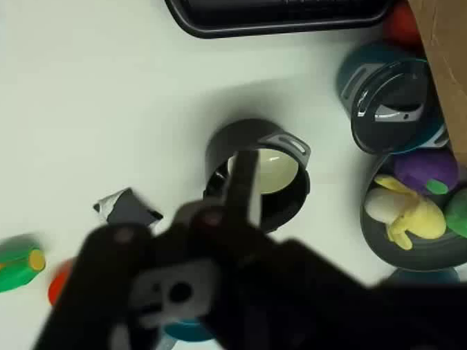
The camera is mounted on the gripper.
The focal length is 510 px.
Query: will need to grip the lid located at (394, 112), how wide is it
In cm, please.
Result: Approximately 9.4 cm
